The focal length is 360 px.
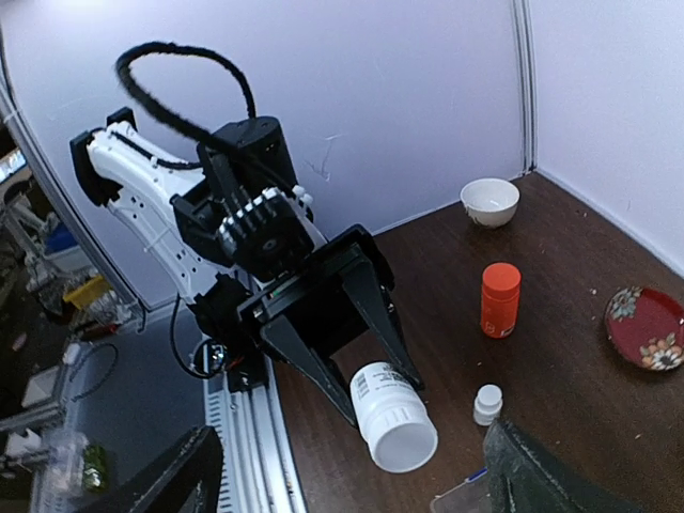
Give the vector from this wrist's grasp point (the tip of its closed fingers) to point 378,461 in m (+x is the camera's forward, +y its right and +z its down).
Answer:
(0.045, 0.012, 0.034)

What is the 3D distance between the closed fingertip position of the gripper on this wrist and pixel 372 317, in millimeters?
104

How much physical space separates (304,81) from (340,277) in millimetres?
517

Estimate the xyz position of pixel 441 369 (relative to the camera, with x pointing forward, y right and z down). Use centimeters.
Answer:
(48.5, 13.4, 16.4)

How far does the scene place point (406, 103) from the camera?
68.3 cm

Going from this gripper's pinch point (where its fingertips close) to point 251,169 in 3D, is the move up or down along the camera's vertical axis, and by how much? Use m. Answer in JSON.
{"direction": "up", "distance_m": 0.111}

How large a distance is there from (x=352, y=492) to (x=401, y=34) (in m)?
0.750

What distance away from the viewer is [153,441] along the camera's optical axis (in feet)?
1.588

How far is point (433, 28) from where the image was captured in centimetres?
60.6

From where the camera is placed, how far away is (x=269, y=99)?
0.607m

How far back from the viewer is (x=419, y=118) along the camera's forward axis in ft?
2.324

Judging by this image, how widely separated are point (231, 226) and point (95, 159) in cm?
34.7

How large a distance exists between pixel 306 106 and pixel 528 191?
512 millimetres

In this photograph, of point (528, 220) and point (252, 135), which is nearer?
point (252, 135)

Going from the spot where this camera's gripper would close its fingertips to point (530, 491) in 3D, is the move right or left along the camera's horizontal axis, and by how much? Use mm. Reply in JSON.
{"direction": "right", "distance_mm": 40}

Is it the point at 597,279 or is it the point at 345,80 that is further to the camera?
the point at 345,80

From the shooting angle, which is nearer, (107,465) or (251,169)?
(251,169)

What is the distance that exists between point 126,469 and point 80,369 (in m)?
0.337

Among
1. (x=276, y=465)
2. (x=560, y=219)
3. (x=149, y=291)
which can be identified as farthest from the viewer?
(x=149, y=291)

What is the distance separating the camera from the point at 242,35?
528 mm

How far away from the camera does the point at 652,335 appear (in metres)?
0.396

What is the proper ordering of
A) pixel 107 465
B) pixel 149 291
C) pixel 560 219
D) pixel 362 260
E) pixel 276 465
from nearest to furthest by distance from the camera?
pixel 362 260
pixel 276 465
pixel 107 465
pixel 560 219
pixel 149 291

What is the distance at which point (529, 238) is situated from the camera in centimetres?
63.1

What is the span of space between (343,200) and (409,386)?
621 millimetres

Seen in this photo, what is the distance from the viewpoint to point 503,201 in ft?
2.188

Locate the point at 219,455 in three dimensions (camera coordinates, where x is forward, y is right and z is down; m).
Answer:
(0.089, -0.037, 0.058)

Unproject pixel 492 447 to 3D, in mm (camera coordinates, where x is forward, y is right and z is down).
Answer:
(85, 40, 54)
